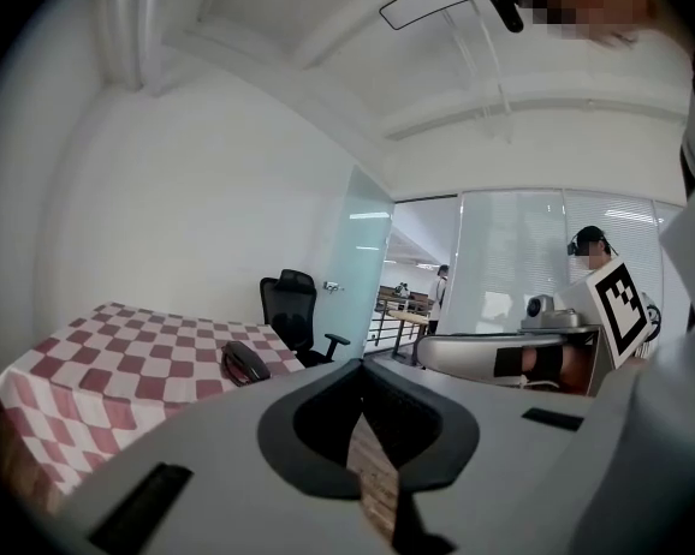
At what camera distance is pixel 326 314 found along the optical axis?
73.68 inches

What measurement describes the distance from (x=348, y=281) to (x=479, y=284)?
1.39 meters

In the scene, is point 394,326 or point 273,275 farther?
point 394,326

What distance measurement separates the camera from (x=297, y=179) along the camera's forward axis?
1.49 m

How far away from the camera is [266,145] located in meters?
1.25

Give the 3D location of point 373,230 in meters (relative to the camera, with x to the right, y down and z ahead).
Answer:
(0.318, -0.591, 2.187)

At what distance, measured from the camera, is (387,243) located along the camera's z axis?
2411 mm

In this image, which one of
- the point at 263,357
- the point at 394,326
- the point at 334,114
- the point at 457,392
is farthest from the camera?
the point at 394,326

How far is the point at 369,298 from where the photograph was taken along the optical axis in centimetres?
230.2

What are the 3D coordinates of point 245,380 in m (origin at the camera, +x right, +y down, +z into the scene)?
(-0.276, 0.278, 0.426)

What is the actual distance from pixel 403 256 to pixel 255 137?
295.6 centimetres

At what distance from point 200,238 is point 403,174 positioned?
254.9 cm

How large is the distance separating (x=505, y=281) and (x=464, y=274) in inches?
16.38

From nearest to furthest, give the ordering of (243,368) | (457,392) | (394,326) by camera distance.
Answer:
(457,392) < (243,368) < (394,326)

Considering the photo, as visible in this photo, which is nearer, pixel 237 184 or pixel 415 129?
pixel 237 184

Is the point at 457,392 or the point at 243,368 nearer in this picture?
the point at 457,392

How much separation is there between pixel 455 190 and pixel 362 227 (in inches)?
47.79

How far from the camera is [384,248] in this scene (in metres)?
2.37

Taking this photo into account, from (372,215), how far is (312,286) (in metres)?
1.18

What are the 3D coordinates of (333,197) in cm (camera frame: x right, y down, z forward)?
(-14.9, -82.5, 177.4)

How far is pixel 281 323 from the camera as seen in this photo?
1.39 metres

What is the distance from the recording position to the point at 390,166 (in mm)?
2511

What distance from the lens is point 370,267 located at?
2242 millimetres
